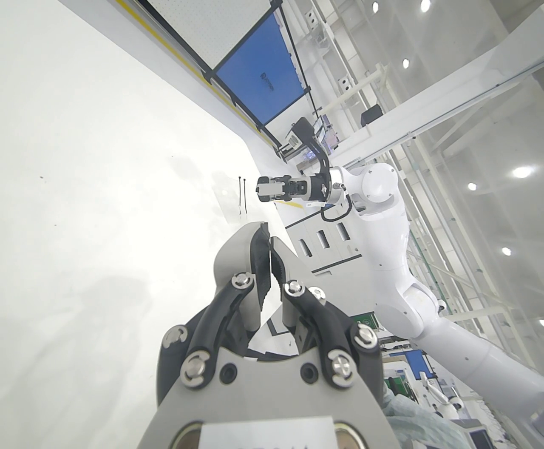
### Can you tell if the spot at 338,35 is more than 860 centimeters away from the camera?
no

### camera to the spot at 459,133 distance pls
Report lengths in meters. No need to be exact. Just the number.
3.65

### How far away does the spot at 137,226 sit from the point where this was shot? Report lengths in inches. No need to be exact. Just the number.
10

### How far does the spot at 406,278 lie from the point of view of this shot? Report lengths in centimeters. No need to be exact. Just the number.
41

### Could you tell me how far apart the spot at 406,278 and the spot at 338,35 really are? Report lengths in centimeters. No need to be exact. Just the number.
619

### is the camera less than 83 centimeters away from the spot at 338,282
no

